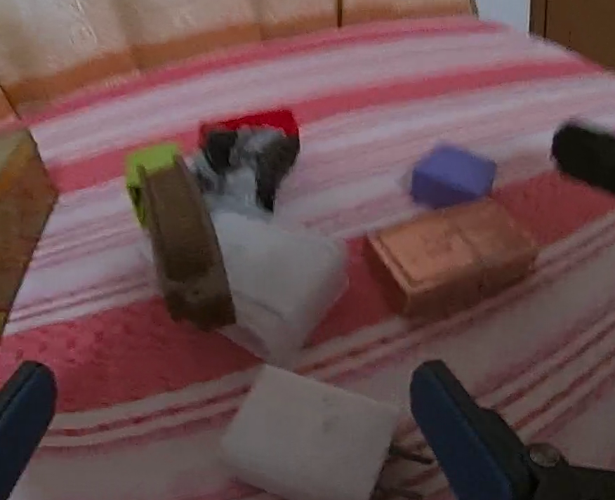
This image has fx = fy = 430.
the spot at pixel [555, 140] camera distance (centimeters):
12.2
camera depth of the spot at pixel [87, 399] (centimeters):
14.6
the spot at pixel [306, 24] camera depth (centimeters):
49.2
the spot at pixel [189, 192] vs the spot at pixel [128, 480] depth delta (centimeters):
5.5
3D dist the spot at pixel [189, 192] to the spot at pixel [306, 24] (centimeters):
41.2
